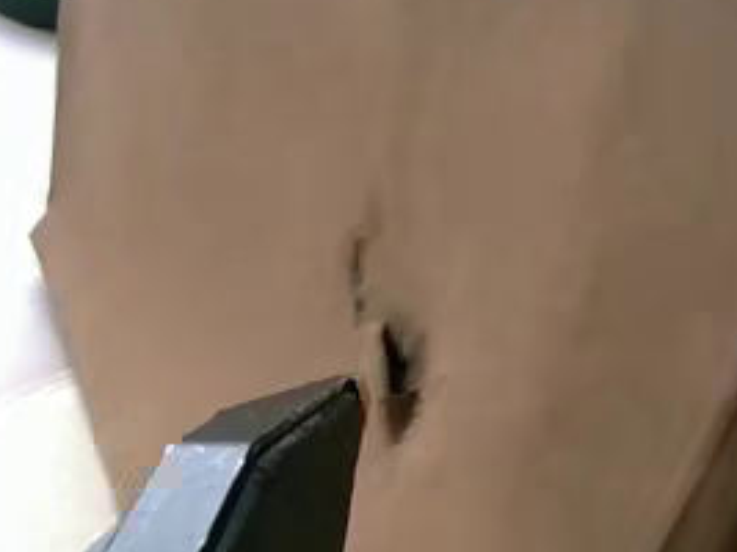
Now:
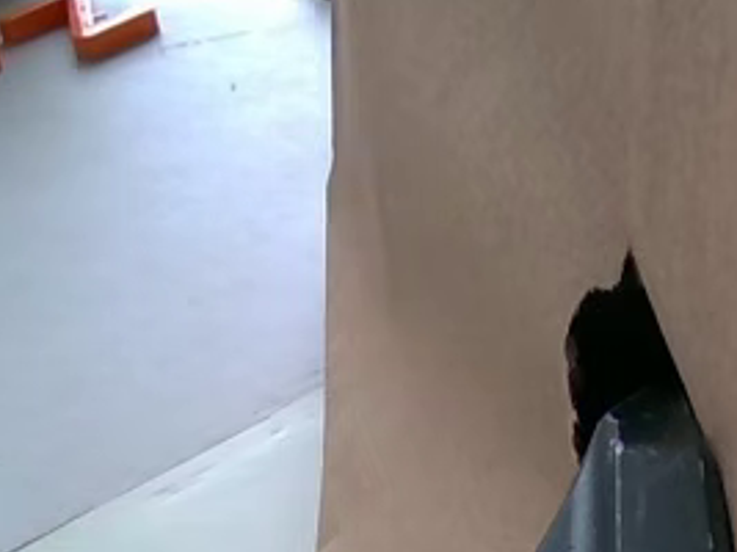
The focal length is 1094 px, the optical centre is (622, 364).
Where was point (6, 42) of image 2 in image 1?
out of view
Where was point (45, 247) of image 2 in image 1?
out of view
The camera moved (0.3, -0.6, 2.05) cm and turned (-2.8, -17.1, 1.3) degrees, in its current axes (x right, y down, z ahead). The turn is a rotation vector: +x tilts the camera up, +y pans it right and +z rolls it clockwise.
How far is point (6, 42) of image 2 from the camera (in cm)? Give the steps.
In image 1: out of view, so can't triangulate
Depth by eye ~ 38.2 cm
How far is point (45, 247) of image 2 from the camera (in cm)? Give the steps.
In image 1: out of view, so can't triangulate
Depth by eye ~ 27.1 cm
